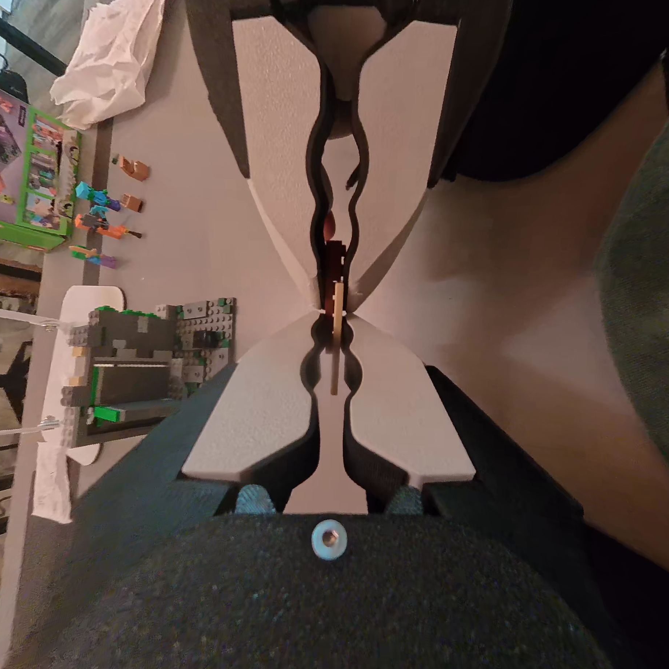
How do the surface at (x=73, y=152) and the surface at (x=250, y=141) compare, which is closer to the camera? Answer in JSON.
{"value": "surface at (x=250, y=141)"}
How far is the thin tan lego plate at (x=337, y=328) from where the picture was taken (m)? Round it. Answer in JSON.
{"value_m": 0.12}
How much distance lies between the thin tan lego plate at (x=337, y=328) and the surface at (x=630, y=425), point to point (m)? Round it. Answer in JSON.
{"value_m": 0.16}
Find the depth of the surface at (x=630, y=425). Report lengths in m. Round it. Answer in JSON.
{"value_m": 0.14}
how far away is the surface at (x=343, y=599) from the camera in this shot
Report lengths in m. Round it. Answer in JSON.
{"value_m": 0.04}
